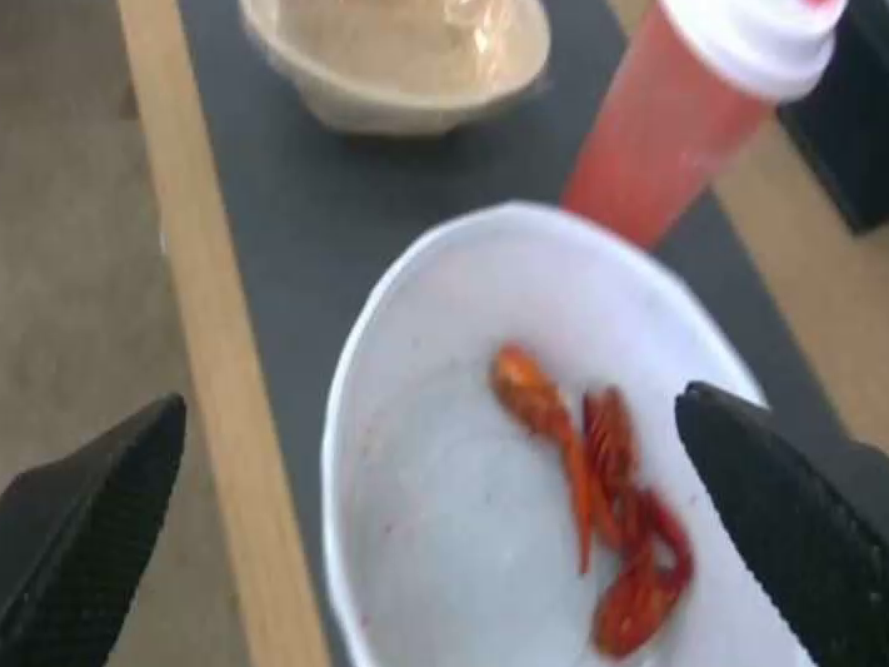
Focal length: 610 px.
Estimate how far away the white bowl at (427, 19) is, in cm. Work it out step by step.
Physical span ≈ 21.7 cm
Opposite edges: (243, 19), (547, 19)
Span in pixels = 547 − 243 = 304 px
Distance = focal length × physical span / span in pixels = 610 × 21.7 / 304 = 43.5 cm
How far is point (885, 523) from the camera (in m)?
0.08
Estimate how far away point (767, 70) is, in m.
0.28
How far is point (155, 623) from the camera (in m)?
1.04
